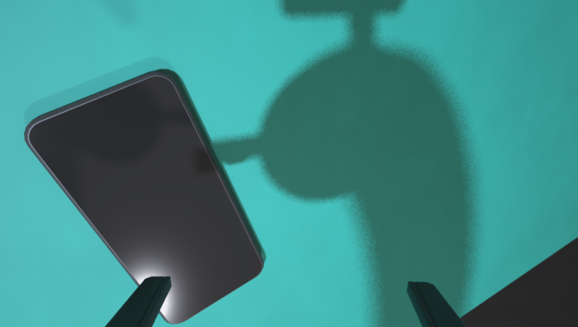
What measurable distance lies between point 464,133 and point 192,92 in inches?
8.84

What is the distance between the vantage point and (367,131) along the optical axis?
232 mm

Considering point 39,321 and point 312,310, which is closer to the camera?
point 39,321

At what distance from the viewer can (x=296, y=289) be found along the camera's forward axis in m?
0.251

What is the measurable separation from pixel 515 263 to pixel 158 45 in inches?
17.50

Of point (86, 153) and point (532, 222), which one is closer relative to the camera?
point (86, 153)

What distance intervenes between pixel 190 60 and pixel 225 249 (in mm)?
111

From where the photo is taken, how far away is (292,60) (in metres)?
0.191

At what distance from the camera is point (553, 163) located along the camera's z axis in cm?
35.8

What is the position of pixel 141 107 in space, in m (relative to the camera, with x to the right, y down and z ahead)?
(-0.070, -0.026, 0.157)

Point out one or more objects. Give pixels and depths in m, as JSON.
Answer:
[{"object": "phone", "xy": [150, 189], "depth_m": 0.171}]

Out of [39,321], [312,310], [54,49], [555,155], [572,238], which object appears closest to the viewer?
[54,49]

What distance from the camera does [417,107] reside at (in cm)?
24.5

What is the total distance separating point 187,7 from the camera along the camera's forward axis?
0.159 m

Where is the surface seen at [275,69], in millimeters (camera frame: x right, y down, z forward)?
(-8, -54, 188)

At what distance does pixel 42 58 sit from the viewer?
0.142 metres

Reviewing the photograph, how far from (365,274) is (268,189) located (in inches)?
5.09

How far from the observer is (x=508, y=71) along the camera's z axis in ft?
0.907
